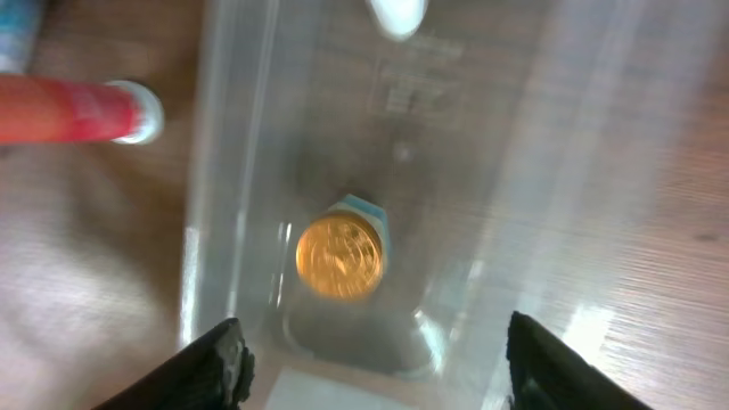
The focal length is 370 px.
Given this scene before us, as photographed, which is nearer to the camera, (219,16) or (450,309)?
(219,16)

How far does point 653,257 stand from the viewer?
21.0 cm

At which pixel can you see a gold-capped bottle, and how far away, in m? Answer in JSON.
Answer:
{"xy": [338, 256], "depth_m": 0.166}

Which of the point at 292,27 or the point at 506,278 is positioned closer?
the point at 292,27

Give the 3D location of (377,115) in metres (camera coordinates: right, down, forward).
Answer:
(0.009, -0.049, 0.206)

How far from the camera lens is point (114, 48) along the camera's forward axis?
0.689 feet

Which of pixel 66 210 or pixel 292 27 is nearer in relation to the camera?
pixel 292 27

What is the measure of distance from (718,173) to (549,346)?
0.665 feet

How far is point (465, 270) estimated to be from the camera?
221 millimetres

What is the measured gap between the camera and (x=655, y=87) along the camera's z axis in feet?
0.63

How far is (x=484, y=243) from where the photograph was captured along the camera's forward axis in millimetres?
216

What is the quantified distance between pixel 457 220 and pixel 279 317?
128 mm

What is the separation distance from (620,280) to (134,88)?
11.90 inches

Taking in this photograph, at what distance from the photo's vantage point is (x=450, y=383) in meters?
0.24

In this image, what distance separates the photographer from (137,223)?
23.2 cm

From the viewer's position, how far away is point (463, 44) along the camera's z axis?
0.19 metres

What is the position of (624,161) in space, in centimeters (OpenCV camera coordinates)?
(14.4, -2.3, 20.0)

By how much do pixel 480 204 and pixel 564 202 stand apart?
47 millimetres
